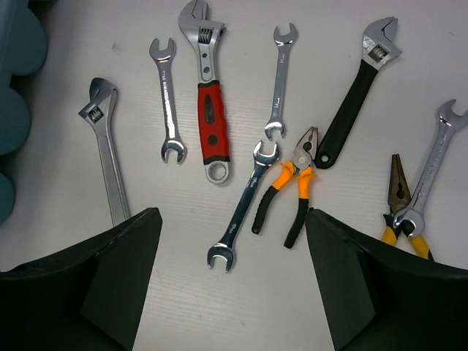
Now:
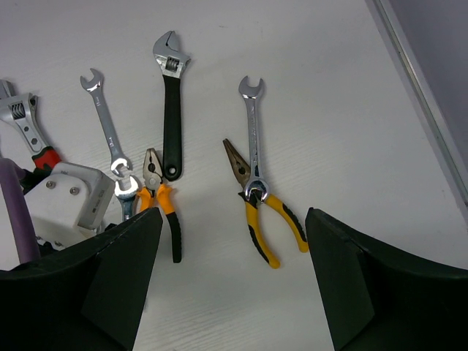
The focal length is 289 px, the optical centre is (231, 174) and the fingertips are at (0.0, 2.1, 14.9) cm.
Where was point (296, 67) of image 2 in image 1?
out of view
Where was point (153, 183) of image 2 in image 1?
[301, 162]
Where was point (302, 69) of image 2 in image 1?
out of view
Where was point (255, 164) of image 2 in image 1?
[419, 195]
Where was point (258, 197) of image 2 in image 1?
[404, 230]
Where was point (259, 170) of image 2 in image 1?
[420, 203]
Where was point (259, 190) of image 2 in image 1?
[412, 224]
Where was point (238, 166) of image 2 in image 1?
[399, 188]
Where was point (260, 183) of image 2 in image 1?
[416, 217]
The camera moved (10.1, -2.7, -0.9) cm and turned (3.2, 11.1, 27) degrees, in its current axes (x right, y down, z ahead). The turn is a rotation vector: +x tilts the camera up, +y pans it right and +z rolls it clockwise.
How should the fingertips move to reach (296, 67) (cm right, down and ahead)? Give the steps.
Same point in image 1: out of view, so can't triangulate
Estimated depth ≈ 35.2 cm
Right of the camera = (x - centre x) × depth / focal length = (296 - 231) × 35.2 / 289 = 7.9 cm
Down from the camera = (y - centre y) × depth / focal length = (67 - 174) × 35.2 / 289 = -13.0 cm
From the fingertips = (right, down, depth) - fingertips = (7.9, -13.0, 35.2) - (0.0, 2.1, 14.9) = (7.9, -15.1, 20.3) cm
Between the fingers? no
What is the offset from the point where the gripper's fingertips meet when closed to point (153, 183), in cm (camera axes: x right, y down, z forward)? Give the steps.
Same point in image 1: (301, 162)
Lens distortion: small
Without the rotation = (301, 162) rotated by (-3.2, -11.1, -27) degrees = (237, 161)
Disparity in x = 237 - 153 = 84 px
Pixels from centre = 237 - 231 = 6 px
Depth = (focal length × move right - pixels from centre × move ahead) / disparity = (289 × 10.1 - 6 × (-0.9)) / 84 = (2918.9 - (-5.4)) / 84 = 2924.3 / 84 = 34.8 cm
Right of the camera = (x - centre x) × depth / focal length = (153 - 231) × 34.8 / 289 = -9.4 cm
Down from the camera = (y - centre y) × depth / focal length = (183 - 174) × 34.8 / 289 = 1.1 cm
From the fingertips = (right, down, depth) - fingertips = (-9.4, 1.1, 34.8) - (0.0, 2.1, 14.9) = (-9.4, -1.0, 19.9) cm
Between the fingers? no
